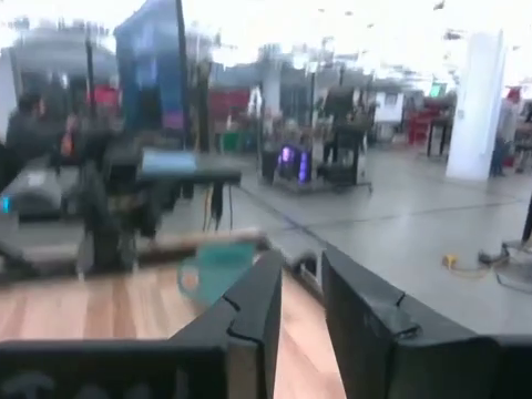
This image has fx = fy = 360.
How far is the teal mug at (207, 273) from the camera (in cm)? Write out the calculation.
True span ≈ 13.7 cm
Edges: (186, 295), (238, 242)
Span in the image = √((238 - 186)² + (295 - 242)²) = 74 px
Distance = focal length × true span / span in the image = 360 × 13.7 / 74 = 66.6 cm
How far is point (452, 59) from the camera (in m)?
5.814
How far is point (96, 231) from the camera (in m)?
0.753
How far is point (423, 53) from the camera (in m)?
5.761
